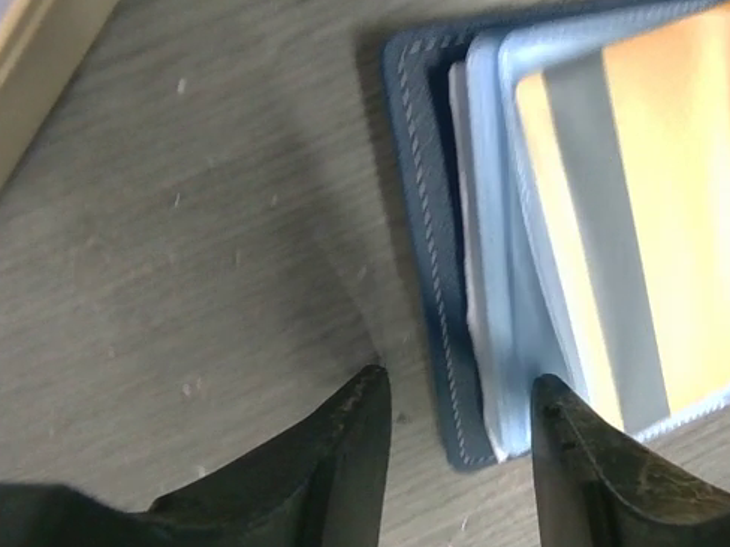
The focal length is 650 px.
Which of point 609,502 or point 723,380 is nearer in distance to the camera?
point 609,502

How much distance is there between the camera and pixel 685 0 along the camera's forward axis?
4.80 inches

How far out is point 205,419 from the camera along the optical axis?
0.492ft

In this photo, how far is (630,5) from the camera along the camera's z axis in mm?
124

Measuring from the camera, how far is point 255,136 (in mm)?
128

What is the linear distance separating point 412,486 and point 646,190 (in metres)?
0.093

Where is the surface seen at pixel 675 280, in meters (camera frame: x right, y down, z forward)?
(0.069, 0.001, 0.135)

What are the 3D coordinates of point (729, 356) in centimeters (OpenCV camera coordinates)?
(8.6, 2.0, 14.1)

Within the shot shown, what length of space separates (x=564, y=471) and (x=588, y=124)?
71mm

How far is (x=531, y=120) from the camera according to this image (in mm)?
125

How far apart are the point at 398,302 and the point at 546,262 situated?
0.034 meters

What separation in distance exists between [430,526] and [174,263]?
0.095 meters

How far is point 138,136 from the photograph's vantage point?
12.6cm

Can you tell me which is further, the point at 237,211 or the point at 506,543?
the point at 506,543

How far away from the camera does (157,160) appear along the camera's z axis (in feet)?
0.420

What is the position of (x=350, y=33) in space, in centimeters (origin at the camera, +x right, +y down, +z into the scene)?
(-0.2, -4.4, 12.2)

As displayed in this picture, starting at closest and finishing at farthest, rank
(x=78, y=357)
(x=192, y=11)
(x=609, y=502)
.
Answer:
1. (x=609, y=502)
2. (x=192, y=11)
3. (x=78, y=357)

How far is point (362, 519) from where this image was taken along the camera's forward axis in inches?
4.29

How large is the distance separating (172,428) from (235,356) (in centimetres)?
2.3

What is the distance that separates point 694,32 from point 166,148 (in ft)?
0.339

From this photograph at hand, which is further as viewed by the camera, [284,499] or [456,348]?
[456,348]

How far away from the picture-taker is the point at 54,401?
5.68 inches

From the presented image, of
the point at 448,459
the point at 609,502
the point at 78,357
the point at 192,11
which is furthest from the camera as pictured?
the point at 448,459
